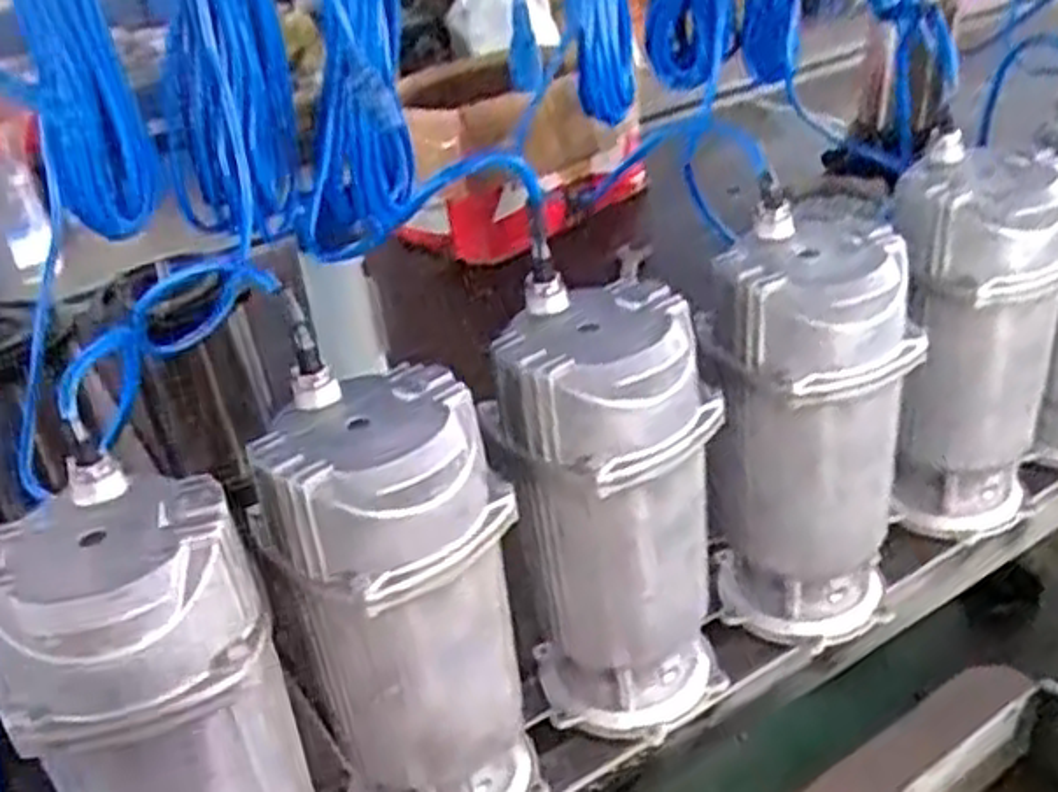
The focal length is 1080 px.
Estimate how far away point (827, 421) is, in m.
0.71
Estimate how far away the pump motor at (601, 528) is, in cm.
71.4
